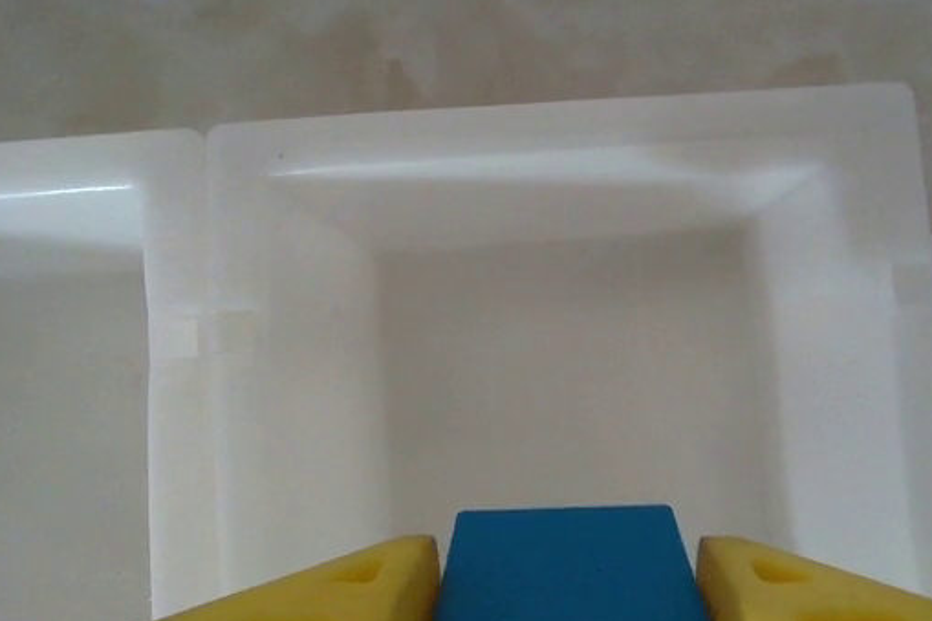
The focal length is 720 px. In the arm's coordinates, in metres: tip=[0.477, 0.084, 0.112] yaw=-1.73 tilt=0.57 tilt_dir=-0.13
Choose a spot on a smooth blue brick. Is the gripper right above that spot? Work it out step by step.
Smooth blue brick: pixel (568, 614)
Where the gripper would land: (569, 573)
Offset right in the image ≈ 0.000 m
Offset up in the image ≈ -0.002 m
Image right, in the arm's axes = (cos(yaw), sin(yaw)) = (cos(-1.73), sin(-1.73)) = (-0.159, -0.987)
Image up, in the arm's axes = (-sin(yaw), cos(yaw)) = (0.987, -0.159)
Move = offset right × image right + offset up × image up = 0.000 × (-0.159, -0.987) + (-0.002) × (0.987, -0.159) = (-0.002, 0.000) m
Target = tip + move = (0.477, 0.084) + (-0.002, 0.000) = (0.475, 0.084) m
Distance to move = √((-0.002)² + 0.000²) = 0.002 m
Lined up (within 0.02 m)? 0.002 < 0.02, so yes
